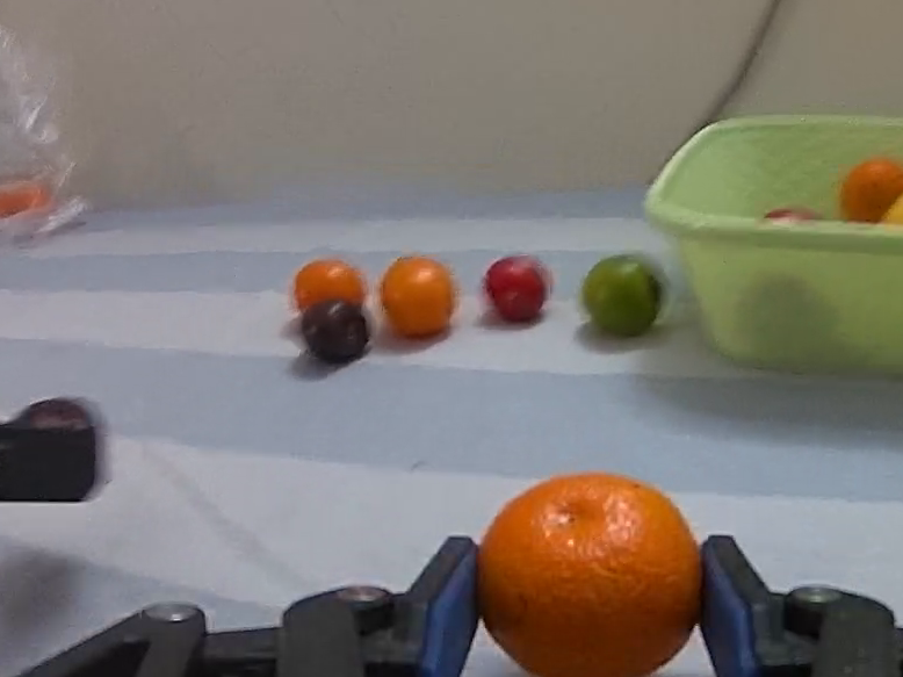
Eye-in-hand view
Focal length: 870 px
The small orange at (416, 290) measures 2.9 centimetres across.
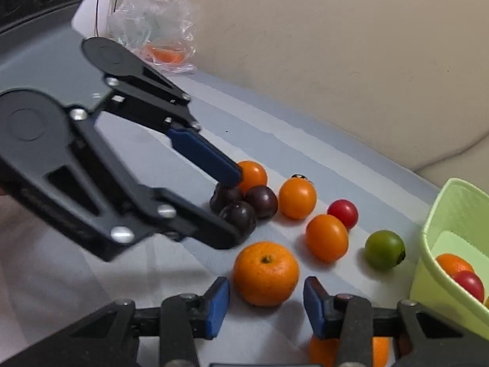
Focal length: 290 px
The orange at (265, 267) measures 3.4 centimetres across.
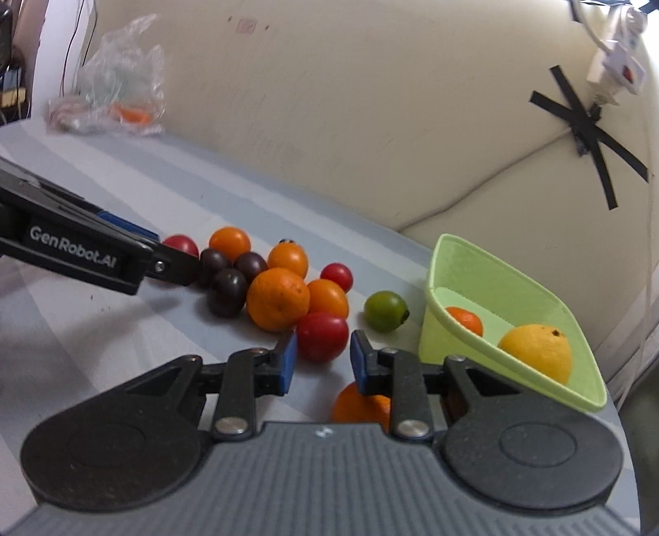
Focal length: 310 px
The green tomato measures 3.0 centimetres across.
